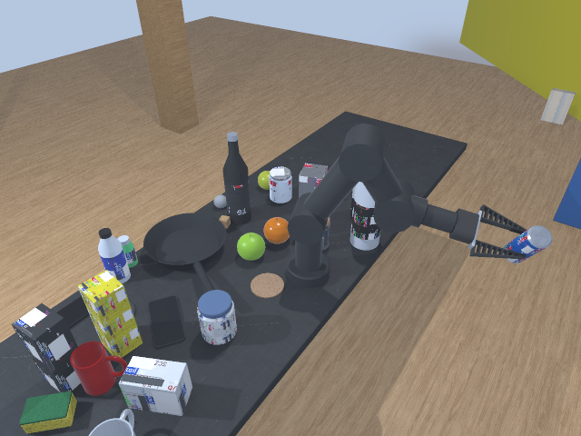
how far is it the spot at (536,373) to the box near (111,313)
Give it in metres. Tell me briefly. Answer: ~1.60 m
Quick check: how far is the bottle near (128,251) from the jar near (280,184) in metres? Tell me briefly. Answer: Roughly 0.52 m in a straight line.
For this image, determine the depth of the jar near (280,184). Give it in metres. Tell me briefly. Answer: Maybe 1.43 m.
Find the depth of the spot at (47,318). Give it in metres. Tell me briefly. Answer: I'd say 0.85 m.
Please determine how far apart the spot at (241,284) and the spot at (47,318) are. Give it in metres. Tell me briefly. Answer: About 0.48 m apart.
Depth estimate for the spot at (483,350), please. Give it in metres. Tell me briefly. Answer: Somewhere near 1.77 m.
